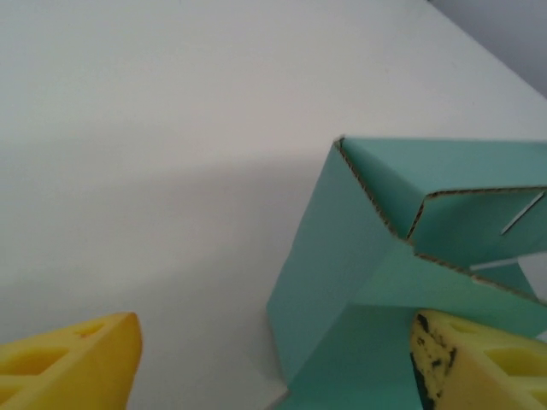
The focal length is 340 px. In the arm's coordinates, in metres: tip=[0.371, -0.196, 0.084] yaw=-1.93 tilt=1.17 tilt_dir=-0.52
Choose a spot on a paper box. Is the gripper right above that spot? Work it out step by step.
Paper box: pixel (342, 257)
Where the gripper would land: (220, 381)
Offset right in the image ~ 0.013 m
Offset up in the image ~ 0.017 m
Image right, in the arm's axes = (cos(yaw), sin(yaw)) = (cos(-1.93), sin(-1.93)) = (-0.352, -0.936)
Image up, in the arm's axes = (-sin(yaw), cos(yaw)) = (0.936, -0.352)
Move = offset right * image right + offset up * image up = 0.013 * (-0.352, -0.936) + 0.017 * (0.936, -0.352) = (0.011, -0.018) m
Target = tip + move = (0.371, -0.196) + (0.011, -0.018) = (0.382, -0.214) m
Length of the move = sqrt(0.011**2 + (-0.018)**2) = 0.021 m
Lined up (within 0.02 m)? 0.021 >= 0.02, so no
